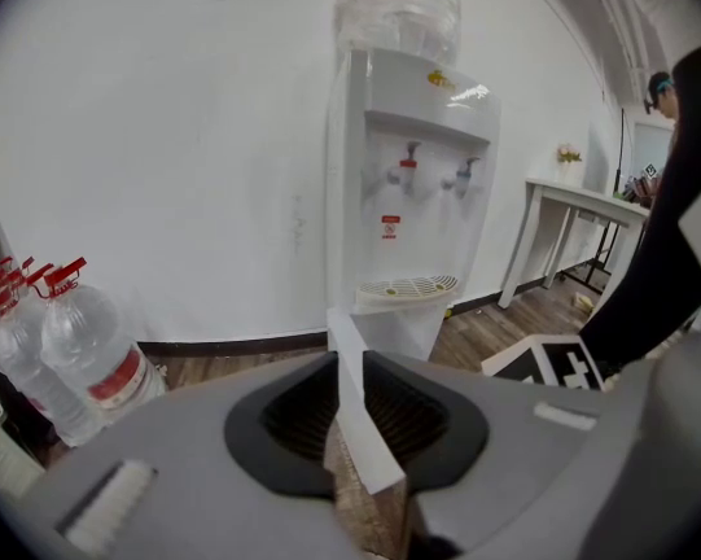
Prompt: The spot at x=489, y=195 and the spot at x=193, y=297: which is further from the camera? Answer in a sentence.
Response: Comparing the spot at x=489, y=195 with the spot at x=193, y=297, the object at greater depth is the spot at x=193, y=297.

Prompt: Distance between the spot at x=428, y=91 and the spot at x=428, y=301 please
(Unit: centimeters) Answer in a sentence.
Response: The distance of the spot at x=428, y=91 from the spot at x=428, y=301 is about 36.4cm.

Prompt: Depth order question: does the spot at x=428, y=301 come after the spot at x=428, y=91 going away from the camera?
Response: Yep

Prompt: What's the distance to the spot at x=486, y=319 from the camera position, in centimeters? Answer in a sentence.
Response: The camera sees the spot at x=486, y=319 at a depth of 93.3cm.

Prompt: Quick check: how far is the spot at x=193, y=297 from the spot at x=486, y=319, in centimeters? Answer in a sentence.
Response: A string stretched from the spot at x=193, y=297 to the spot at x=486, y=319 would measure 132.4cm.

